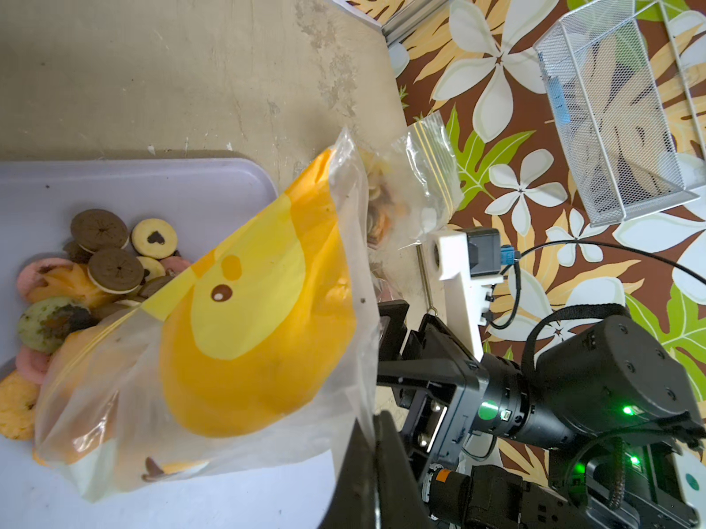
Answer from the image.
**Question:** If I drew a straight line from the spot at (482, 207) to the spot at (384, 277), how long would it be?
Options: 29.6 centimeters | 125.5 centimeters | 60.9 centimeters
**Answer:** 29.6 centimeters

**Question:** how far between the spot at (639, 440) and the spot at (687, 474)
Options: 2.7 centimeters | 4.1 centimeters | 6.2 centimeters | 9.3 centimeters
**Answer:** 9.3 centimeters

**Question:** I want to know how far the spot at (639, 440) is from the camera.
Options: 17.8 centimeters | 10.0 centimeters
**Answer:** 17.8 centimeters

